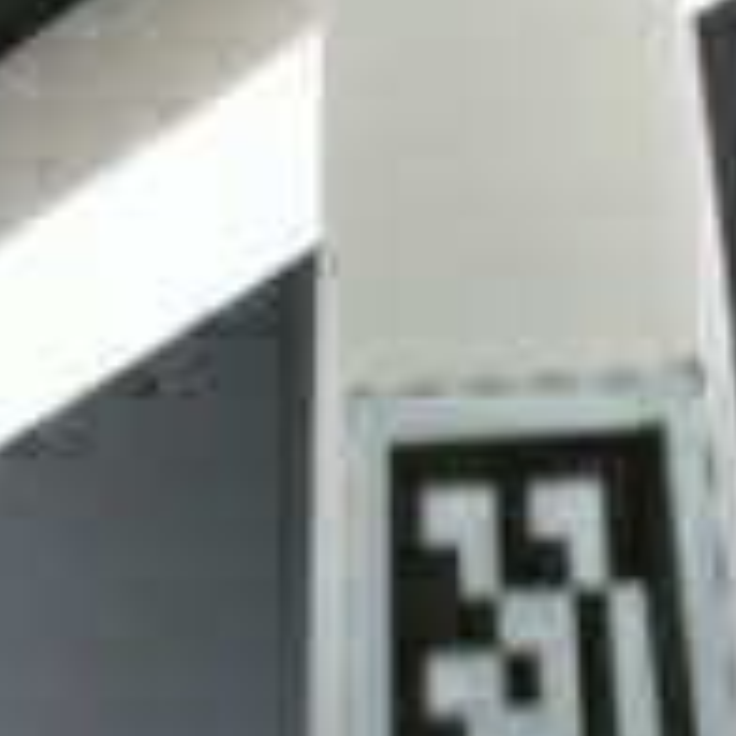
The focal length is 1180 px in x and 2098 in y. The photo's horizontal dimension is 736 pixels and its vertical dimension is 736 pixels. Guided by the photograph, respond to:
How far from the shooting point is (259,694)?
0.919 feet

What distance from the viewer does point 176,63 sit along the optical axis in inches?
7.23

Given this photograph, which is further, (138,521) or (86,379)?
(138,521)

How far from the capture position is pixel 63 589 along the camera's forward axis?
264 mm

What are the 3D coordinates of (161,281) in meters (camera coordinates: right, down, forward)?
(-0.032, -0.007, 0.189)

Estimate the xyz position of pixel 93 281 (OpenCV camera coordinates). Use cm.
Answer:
(-4.2, -0.7, 18.9)

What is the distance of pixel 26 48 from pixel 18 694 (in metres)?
0.105

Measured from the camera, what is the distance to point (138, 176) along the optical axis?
18.1 centimetres

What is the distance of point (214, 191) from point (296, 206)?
0.040 ft

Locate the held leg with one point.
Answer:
(536,356)

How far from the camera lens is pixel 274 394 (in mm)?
240

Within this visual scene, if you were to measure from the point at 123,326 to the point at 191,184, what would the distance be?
0.065 ft

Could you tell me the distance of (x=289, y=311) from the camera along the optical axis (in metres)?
0.232

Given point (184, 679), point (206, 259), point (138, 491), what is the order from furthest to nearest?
point (184, 679)
point (138, 491)
point (206, 259)

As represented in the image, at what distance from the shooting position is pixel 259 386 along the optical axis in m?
0.240

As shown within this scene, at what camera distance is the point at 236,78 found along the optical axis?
176 millimetres

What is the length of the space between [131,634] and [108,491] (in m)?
0.027
